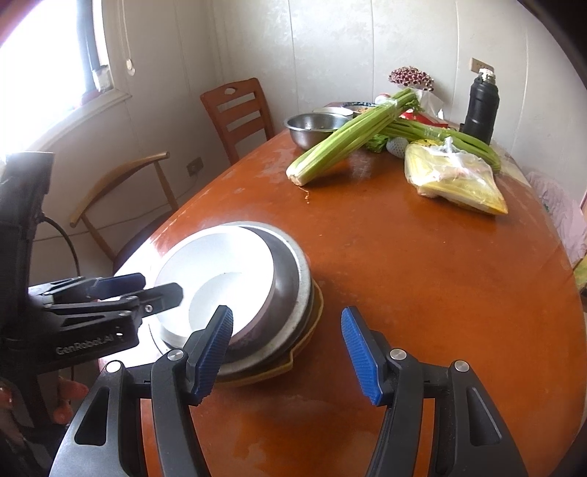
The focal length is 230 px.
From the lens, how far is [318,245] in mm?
285

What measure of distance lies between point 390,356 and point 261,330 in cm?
8.4

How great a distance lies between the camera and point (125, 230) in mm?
804

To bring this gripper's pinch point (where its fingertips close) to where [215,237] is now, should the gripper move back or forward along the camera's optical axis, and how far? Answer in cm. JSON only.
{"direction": "forward", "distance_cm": 5.7}

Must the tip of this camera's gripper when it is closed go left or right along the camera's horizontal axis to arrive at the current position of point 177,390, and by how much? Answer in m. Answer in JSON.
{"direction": "left", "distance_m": 0.037}

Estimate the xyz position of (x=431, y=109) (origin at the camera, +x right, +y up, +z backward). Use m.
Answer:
(0.405, 0.406, -0.459)

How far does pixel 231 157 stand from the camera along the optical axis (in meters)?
0.99

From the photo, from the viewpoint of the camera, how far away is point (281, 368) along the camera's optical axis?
13.7cm

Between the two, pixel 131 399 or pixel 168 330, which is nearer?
pixel 131 399

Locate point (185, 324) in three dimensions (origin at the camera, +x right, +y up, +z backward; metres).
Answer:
(-0.083, -0.059, -0.161)

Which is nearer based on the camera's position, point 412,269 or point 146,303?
point 146,303

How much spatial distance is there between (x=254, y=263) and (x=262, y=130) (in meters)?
1.25

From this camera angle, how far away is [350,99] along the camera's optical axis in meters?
0.90

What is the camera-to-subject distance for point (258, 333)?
135mm

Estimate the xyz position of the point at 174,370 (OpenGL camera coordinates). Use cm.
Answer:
(-4.1, -4.2, -6.5)

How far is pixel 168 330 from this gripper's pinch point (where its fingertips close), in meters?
0.09

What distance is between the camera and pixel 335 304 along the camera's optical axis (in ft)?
0.75

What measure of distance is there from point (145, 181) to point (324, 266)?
945mm

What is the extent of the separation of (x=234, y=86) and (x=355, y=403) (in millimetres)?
1252

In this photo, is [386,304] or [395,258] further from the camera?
[395,258]

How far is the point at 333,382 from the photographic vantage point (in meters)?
0.17

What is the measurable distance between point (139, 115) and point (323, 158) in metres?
0.92

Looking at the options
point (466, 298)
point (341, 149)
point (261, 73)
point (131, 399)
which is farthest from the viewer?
point (261, 73)

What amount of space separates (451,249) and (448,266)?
36mm

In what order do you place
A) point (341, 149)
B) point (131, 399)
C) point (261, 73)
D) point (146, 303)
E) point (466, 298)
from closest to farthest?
point (131, 399), point (146, 303), point (466, 298), point (341, 149), point (261, 73)

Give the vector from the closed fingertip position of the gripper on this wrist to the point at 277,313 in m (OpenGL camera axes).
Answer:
(-0.009, -0.004, -0.014)

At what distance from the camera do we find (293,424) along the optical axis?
15.1 centimetres
